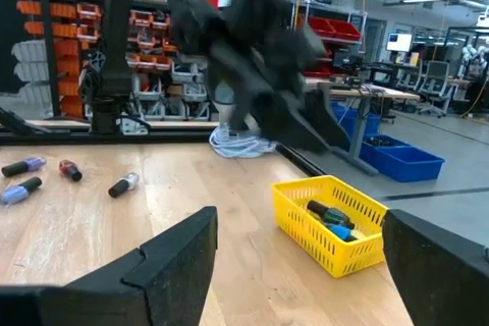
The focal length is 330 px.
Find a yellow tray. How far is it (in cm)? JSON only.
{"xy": [343, 258], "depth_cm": 34.4}
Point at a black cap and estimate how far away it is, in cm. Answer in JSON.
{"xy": [122, 185], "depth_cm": 48.4}
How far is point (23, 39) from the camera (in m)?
3.329
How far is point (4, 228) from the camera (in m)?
0.380
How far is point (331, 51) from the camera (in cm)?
471.2
